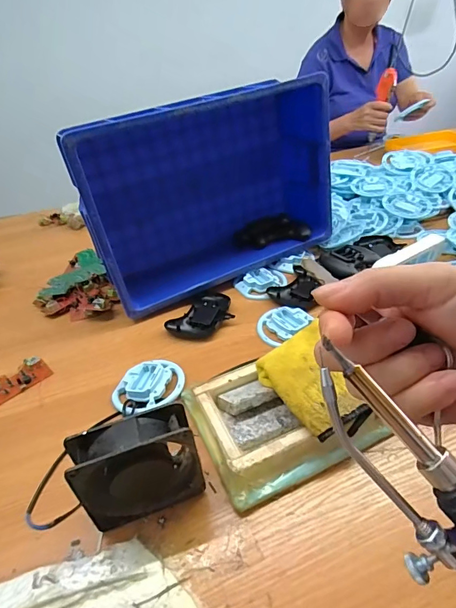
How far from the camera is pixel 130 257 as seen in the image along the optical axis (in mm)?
805

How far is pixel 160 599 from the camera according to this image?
0.365 meters

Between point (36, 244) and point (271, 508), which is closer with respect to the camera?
point (271, 508)

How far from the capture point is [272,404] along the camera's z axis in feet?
1.654

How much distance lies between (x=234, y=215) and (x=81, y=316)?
0.387m

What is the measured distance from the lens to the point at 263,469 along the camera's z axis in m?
0.433

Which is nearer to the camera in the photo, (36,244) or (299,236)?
(299,236)

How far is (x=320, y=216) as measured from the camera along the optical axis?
2.670 feet

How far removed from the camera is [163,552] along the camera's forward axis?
397mm

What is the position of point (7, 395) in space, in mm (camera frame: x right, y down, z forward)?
(-330, 137, 583)

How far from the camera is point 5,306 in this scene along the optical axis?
0.777 metres

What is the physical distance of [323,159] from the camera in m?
0.751

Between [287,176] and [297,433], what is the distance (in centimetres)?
61.3

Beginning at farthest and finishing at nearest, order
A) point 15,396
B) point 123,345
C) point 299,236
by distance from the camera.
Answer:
point 299,236 > point 123,345 > point 15,396

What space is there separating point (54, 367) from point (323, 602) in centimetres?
48.8

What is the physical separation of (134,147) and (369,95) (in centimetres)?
107.4

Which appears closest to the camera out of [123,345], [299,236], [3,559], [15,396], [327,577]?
[327,577]

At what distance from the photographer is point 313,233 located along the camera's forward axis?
2.708 ft

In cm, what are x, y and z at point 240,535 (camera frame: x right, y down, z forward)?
(1.3, 24.0, 40.6)

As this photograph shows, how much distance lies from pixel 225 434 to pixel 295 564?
14.3 centimetres

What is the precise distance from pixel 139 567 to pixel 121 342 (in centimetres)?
34.7

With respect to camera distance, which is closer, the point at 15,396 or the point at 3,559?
the point at 3,559

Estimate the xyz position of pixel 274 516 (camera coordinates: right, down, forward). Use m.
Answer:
(0.050, 0.227, 0.418)
